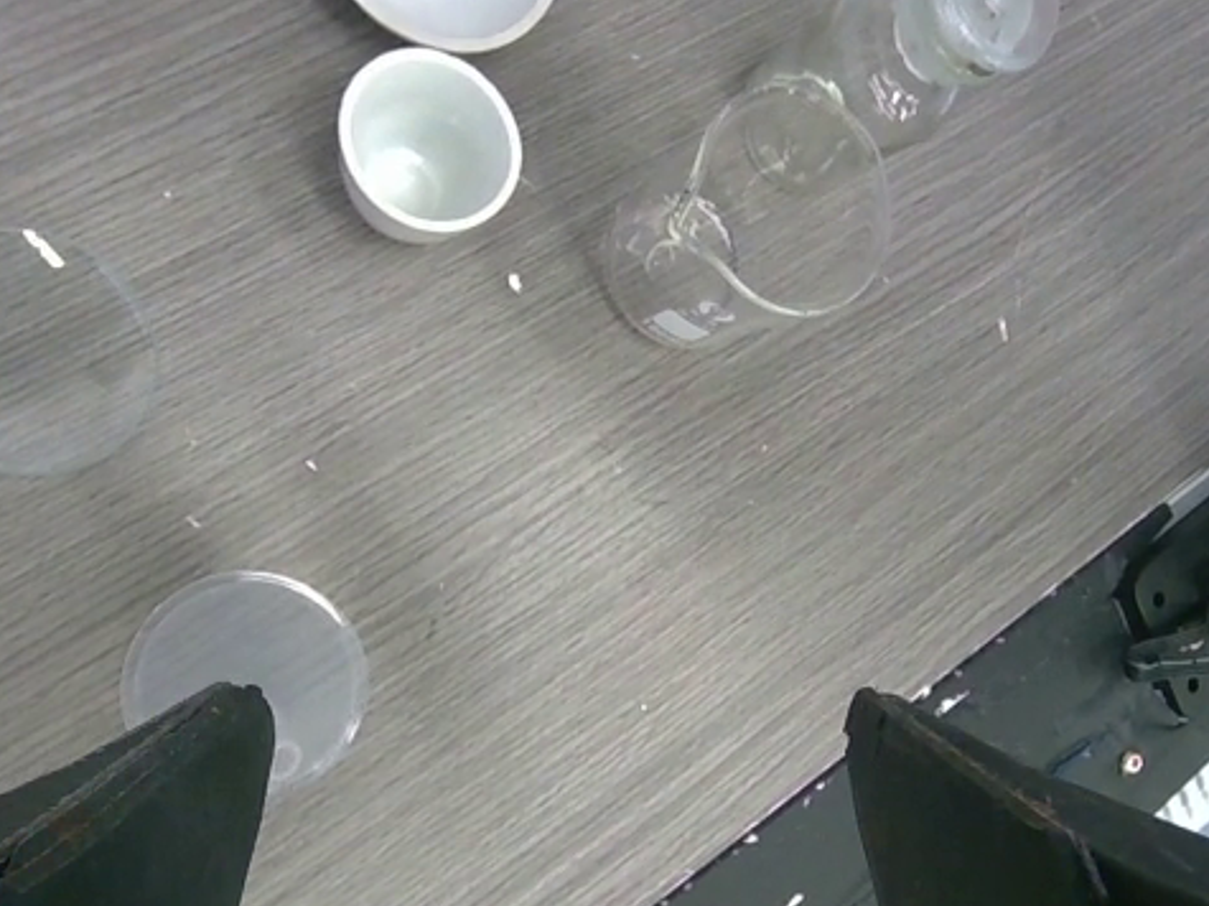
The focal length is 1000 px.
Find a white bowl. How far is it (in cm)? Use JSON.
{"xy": [428, 131], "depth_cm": 26.2}
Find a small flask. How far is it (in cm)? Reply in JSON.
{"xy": [915, 36], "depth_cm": 25.3}
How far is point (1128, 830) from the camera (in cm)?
9.0
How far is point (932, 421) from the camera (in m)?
0.353
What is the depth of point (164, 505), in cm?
26.2
